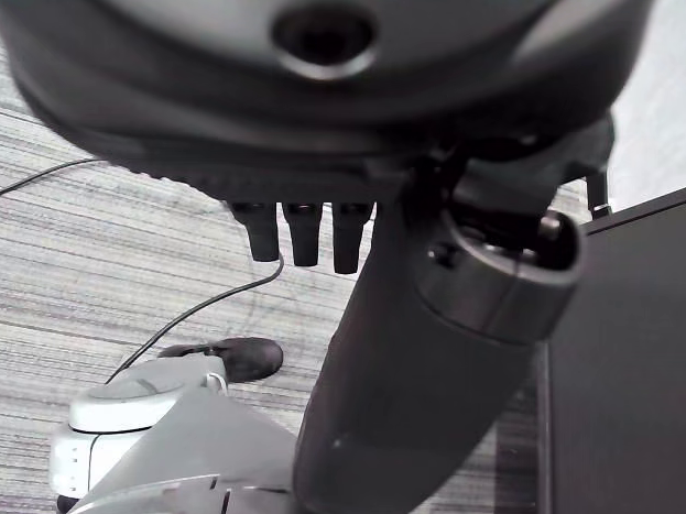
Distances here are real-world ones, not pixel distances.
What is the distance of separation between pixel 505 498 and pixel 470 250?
2.668ft

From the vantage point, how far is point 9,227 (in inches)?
19.19

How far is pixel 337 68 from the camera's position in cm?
4.3

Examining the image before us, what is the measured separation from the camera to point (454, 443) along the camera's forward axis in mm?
81

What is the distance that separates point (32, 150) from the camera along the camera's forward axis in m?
0.516

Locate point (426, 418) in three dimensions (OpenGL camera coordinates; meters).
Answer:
(0.020, -0.039, -0.078)

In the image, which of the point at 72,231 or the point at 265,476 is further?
the point at 72,231

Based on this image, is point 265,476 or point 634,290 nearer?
point 265,476

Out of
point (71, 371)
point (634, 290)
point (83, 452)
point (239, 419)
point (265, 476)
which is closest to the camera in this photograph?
point (265, 476)

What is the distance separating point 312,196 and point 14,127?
700 mm

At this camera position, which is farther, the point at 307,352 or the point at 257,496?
the point at 307,352

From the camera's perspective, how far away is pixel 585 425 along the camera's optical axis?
382mm

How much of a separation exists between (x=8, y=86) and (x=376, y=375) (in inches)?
30.01

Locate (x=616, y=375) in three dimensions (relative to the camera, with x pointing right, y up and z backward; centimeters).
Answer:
(30.1, -13.1, -36.2)

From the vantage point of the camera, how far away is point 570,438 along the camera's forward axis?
1.292 feet

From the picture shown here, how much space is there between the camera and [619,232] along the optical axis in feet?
1.290

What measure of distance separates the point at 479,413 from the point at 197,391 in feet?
0.715

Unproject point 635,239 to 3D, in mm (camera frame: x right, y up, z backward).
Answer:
(331, 20, -375)

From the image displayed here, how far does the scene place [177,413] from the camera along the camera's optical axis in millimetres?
188

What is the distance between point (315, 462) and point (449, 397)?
53 mm

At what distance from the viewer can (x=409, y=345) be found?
0.068m

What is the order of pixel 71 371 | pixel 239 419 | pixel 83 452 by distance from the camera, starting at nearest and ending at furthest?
pixel 239 419, pixel 83 452, pixel 71 371

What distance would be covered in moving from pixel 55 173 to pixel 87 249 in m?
0.132
